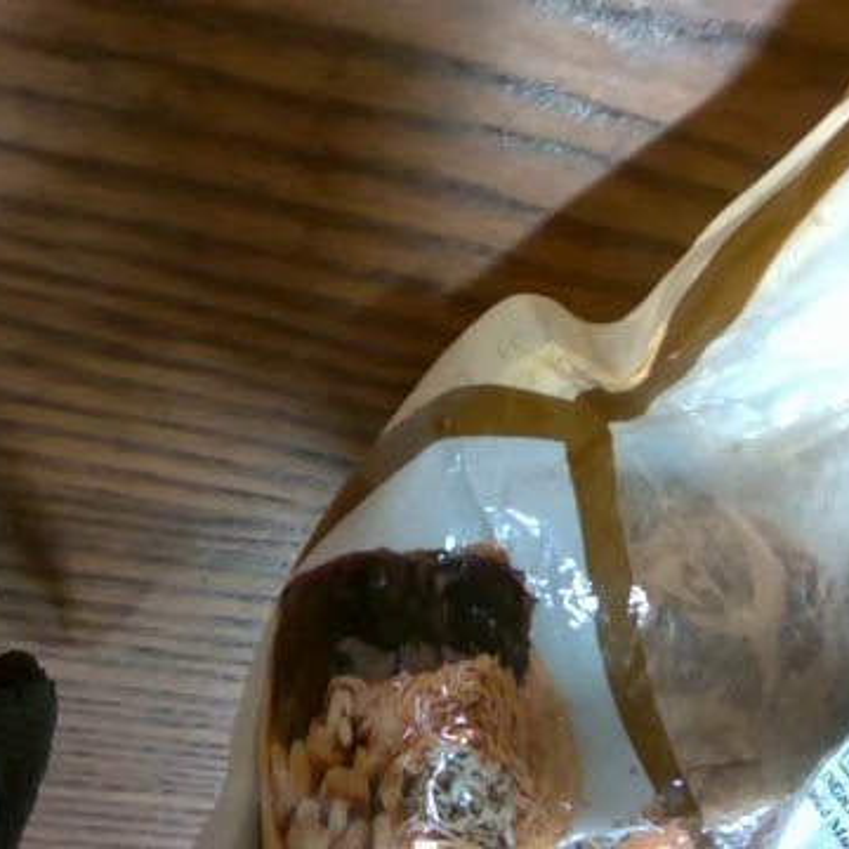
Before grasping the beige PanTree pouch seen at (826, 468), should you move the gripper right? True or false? true
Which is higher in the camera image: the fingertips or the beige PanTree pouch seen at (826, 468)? the beige PanTree pouch seen at (826, 468)
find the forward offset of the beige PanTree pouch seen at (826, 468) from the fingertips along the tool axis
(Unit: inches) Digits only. 0.4
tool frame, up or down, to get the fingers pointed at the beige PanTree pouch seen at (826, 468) up
